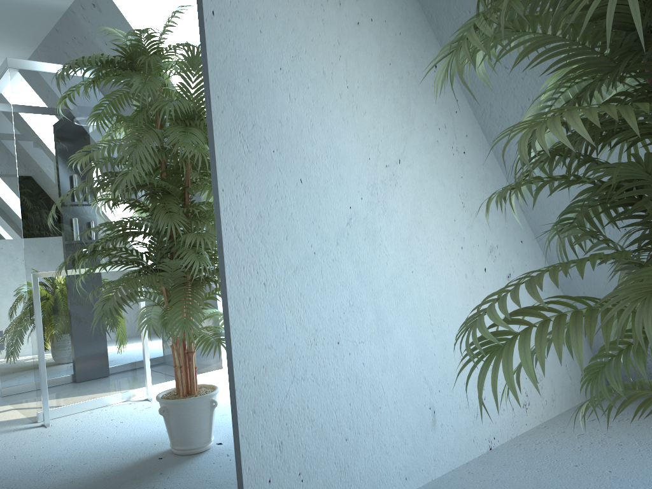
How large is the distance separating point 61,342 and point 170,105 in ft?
2.13

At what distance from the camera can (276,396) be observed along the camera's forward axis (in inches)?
63.8

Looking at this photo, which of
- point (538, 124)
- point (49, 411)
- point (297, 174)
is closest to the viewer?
point (538, 124)

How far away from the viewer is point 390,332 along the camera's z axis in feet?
6.36

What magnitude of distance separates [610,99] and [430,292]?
118 cm

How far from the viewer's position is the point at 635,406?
8.69ft

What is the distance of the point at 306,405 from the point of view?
1.69 metres

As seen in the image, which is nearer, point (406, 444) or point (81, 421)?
point (81, 421)

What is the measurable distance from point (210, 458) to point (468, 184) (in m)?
1.43

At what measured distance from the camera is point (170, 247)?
146cm

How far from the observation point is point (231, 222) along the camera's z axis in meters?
1.56

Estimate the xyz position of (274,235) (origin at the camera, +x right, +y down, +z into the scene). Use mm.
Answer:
(-150, -27, 1648)

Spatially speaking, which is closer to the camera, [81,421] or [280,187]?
[81,421]

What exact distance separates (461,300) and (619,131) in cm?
120

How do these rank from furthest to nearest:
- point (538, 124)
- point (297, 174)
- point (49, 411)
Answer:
1. point (297, 174)
2. point (49, 411)
3. point (538, 124)

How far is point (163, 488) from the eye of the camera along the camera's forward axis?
1.41 meters

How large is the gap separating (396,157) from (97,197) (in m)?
1.06

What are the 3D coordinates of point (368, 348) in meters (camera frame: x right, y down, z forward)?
(0.14, 0.34, 1.87)

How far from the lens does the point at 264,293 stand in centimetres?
161

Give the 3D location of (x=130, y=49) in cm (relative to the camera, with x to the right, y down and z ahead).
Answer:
(-49, -49, 142)

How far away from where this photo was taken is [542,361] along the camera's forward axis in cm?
80

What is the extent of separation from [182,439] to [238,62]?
3.39 feet

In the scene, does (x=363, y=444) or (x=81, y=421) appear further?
(x=363, y=444)
